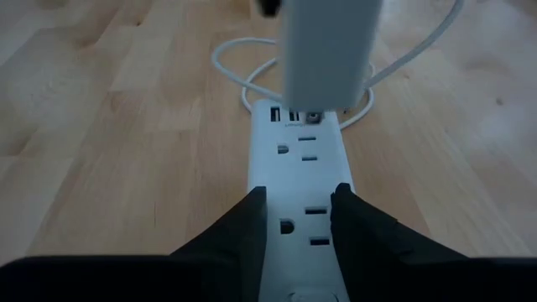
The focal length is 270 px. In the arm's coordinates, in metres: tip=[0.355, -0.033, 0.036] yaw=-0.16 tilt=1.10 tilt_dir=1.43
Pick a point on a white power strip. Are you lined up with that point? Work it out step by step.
White power strip: at (299, 159)
Where the gripper would land if lowered straight down: (298, 198)
Offset right in the image ≈ 0.002 m
Offset up in the image ≈ 0.019 m
Image right, in the arm's axes = (cos(yaw), sin(yaw)) = (cos(-0.16), sin(-0.16)) = (0.987, -0.159)
Image up, in the arm's axes = (-sin(yaw), cos(yaw)) = (0.159, 0.987)
Move = offset right * image right + offset up * image up = 0.002 * (0.987, -0.159) + 0.019 * (0.159, 0.987) = (0.005, 0.018) m
Goal = tip + move = (0.355, -0.033) + (0.005, 0.018) = (0.360, -0.015) m
Length of the move = sqrt(0.005^2 + 0.018^2) = 0.019 m
Lined up (within 0.02 m)? 0.019 < 0.02, so yes
